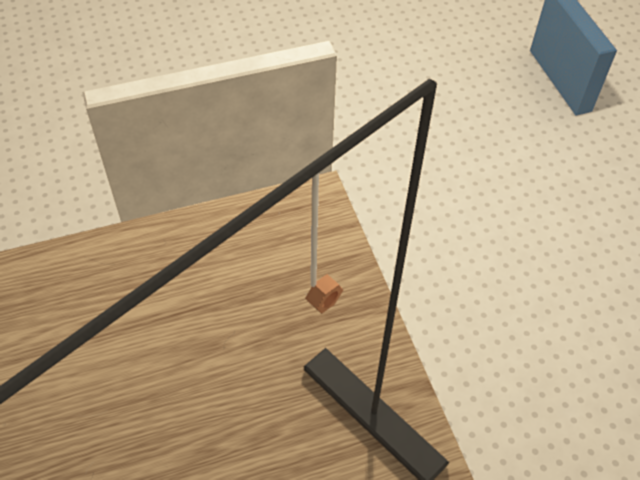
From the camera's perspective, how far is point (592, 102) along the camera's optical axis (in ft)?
7.022

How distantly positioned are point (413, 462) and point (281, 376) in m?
0.151

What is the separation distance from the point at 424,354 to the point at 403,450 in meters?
1.030

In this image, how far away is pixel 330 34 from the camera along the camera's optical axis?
234.8cm

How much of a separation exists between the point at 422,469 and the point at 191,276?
0.310 metres

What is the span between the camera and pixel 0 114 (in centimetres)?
213.8

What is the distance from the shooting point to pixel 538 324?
5.871ft

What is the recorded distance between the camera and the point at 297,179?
36.8 centimetres

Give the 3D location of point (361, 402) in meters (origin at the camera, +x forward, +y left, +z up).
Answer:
(0.750, -0.039, -0.153)

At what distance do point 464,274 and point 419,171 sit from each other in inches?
56.49

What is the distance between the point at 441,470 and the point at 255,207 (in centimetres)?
44.3

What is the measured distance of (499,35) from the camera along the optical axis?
2.358 metres

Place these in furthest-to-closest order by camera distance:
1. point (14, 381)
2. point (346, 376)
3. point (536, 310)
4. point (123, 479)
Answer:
point (536, 310) > point (346, 376) > point (123, 479) > point (14, 381)

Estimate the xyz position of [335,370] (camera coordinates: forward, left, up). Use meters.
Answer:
(0.769, -0.015, -0.126)

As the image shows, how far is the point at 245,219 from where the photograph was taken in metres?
0.355

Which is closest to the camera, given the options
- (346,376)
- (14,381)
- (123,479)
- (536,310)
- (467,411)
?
(14,381)

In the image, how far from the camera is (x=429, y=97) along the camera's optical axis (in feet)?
1.358

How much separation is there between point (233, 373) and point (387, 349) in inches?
7.89

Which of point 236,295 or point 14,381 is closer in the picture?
point 14,381

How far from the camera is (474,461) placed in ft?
5.260

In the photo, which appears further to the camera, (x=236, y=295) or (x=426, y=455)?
(x=236, y=295)

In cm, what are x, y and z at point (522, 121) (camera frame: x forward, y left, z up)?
(215.5, -54.6, 31.9)
